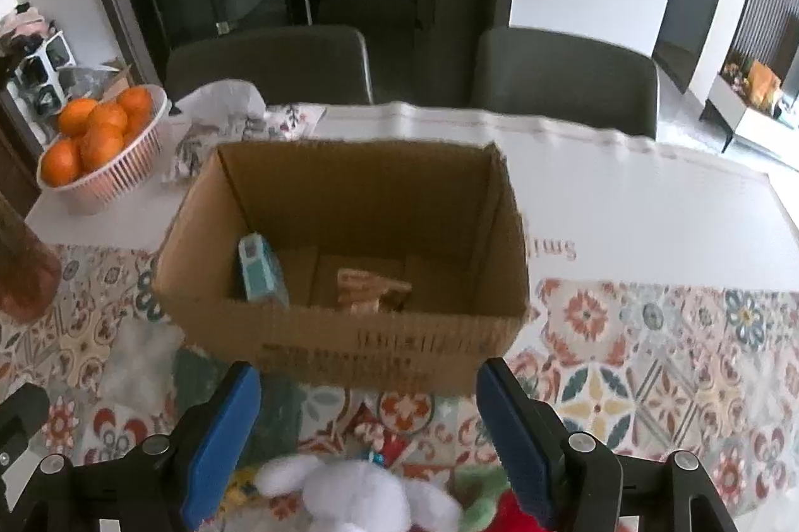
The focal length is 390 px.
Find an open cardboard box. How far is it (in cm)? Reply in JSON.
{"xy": [361, 346], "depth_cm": 23.5}
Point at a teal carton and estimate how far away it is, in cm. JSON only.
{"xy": [260, 271], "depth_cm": 32.5}
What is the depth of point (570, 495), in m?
0.062
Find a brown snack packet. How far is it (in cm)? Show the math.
Location: (371, 286)
Edge pixels: (336, 289), (405, 297)
Span in pixels = sqrt((405 - 336)^2 + (297 - 289)^2) = 69 px
Physical span: about 6.3 cm
Distance = focal length * physical span / span in pixels = 390 * 6.3 / 69 = 35.6 cm
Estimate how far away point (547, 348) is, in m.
0.336
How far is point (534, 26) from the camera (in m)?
1.064
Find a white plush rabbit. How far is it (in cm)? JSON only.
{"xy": [361, 502], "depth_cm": 22.6}
